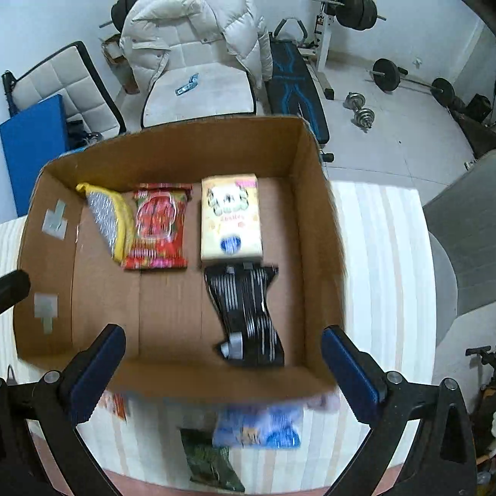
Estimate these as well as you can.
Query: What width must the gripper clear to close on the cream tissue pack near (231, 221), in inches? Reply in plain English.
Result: The span of the cream tissue pack near (231, 221) from edge to edge is 2.3 inches.
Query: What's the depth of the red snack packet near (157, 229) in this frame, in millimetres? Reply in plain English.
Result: Relative to the camera, the red snack packet near (157, 229) sits at a depth of 256 millimetres.
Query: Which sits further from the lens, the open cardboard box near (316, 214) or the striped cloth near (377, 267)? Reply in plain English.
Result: Between the striped cloth near (377, 267) and the open cardboard box near (316, 214), the one lying at greater depth is the striped cloth.
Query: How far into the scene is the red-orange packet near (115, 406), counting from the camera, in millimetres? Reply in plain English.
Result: Along the camera's viewing axis, the red-orange packet near (115, 406) is 252 millimetres out.
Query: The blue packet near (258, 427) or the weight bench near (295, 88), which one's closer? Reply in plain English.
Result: Comparing how far the weight bench near (295, 88) and the blue packet near (258, 427) are from the camera, the nearer is the blue packet.
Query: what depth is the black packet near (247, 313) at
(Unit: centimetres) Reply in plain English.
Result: Seen from the camera, the black packet near (247, 313) lies at a depth of 23.1 centimetres.
